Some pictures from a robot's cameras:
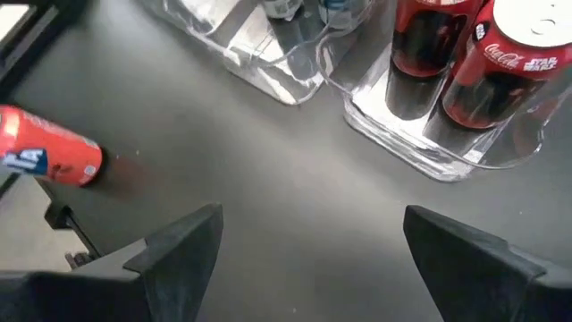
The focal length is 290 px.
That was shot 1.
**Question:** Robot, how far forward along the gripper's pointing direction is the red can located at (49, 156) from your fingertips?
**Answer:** 8.3 in.

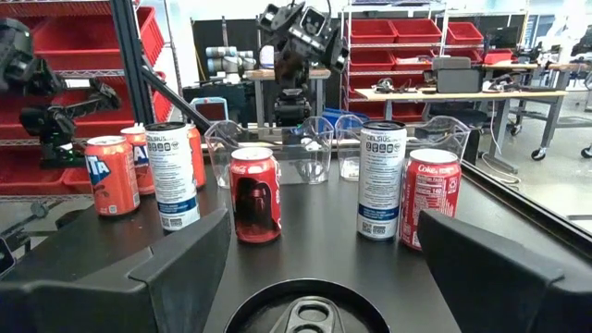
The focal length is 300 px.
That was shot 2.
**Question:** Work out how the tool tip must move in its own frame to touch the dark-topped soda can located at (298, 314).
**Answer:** Left 0.4 in, down 1.2 in, back 0.6 in.

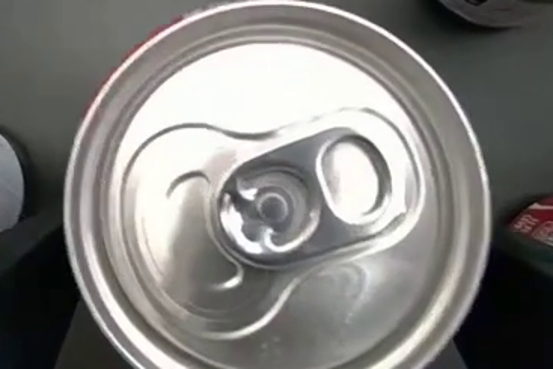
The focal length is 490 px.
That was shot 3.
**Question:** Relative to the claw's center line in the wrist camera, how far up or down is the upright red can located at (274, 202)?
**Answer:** Up 0.8 in.

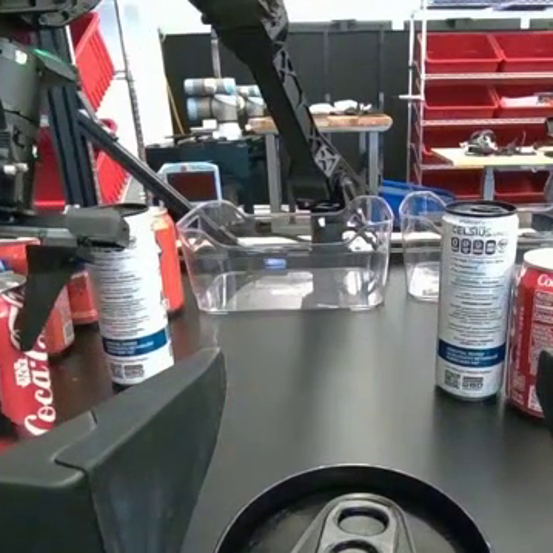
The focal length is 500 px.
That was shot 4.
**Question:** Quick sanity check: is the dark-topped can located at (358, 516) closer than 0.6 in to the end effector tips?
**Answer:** No.

